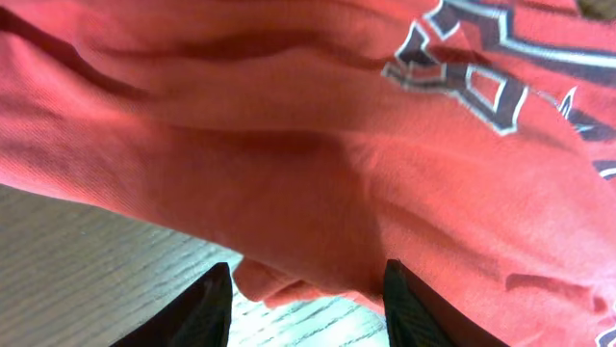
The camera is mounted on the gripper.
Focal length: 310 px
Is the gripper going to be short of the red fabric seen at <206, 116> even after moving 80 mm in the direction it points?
No.
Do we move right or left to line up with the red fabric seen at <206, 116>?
Left.
